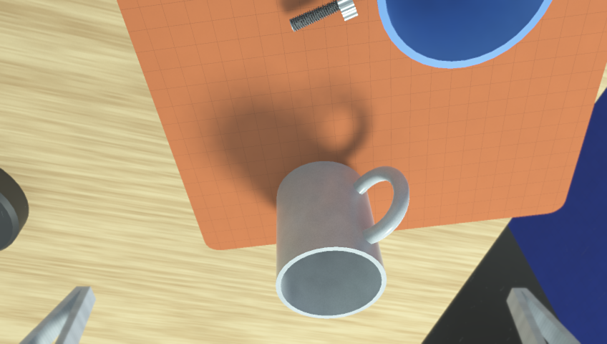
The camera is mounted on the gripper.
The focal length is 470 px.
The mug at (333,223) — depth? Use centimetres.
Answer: 28.7 centimetres
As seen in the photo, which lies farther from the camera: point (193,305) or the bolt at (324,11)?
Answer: Point (193,305)
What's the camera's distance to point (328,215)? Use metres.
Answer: 0.292 metres
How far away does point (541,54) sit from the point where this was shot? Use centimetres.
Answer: 29.3 centimetres
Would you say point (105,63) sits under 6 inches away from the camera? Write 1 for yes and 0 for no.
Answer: 0
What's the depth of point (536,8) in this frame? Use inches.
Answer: 6.9 inches
